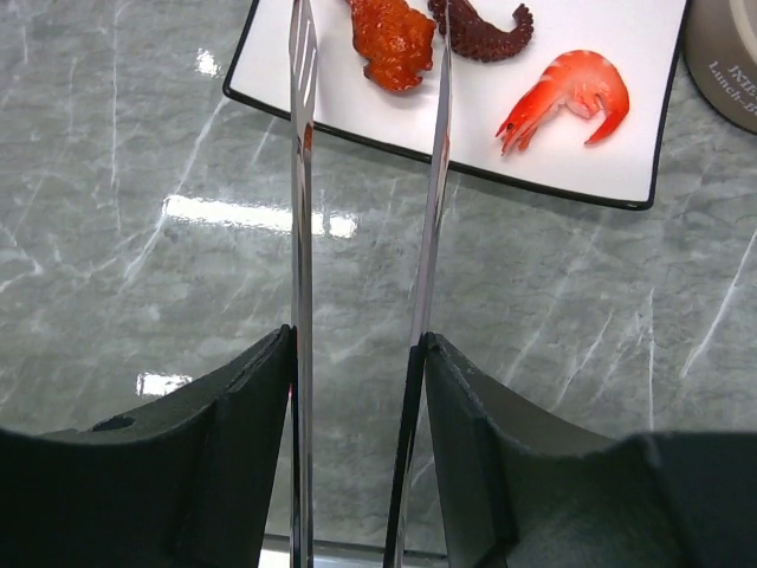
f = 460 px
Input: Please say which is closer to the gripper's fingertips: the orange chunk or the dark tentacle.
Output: the orange chunk
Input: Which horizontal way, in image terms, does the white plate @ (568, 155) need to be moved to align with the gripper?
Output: left
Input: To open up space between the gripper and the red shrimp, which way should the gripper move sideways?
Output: left
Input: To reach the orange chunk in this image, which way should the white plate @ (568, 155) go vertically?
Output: up
